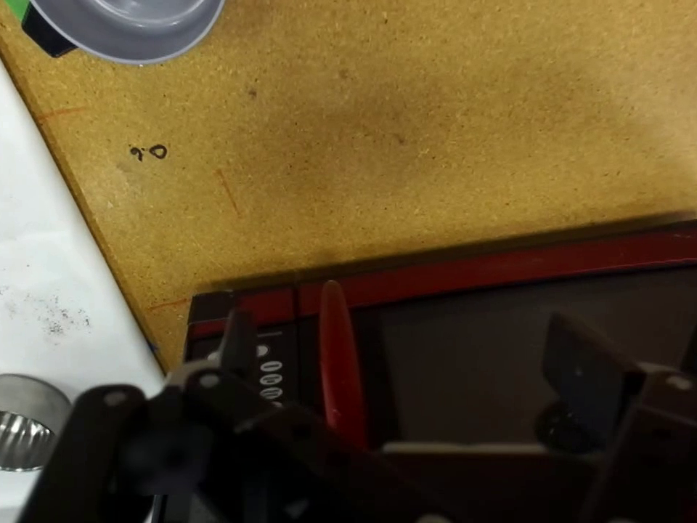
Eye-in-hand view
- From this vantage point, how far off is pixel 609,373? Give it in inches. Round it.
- 5 in
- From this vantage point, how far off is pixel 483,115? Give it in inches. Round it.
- 17 in
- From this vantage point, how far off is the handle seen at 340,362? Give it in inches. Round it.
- 14 in
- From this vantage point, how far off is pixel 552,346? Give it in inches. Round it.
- 6 in
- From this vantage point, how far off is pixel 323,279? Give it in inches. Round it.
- 21 in
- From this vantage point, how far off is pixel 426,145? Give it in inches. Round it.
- 18 in
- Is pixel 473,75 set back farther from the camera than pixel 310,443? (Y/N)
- Y
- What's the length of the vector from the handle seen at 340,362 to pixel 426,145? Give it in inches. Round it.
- 8 in
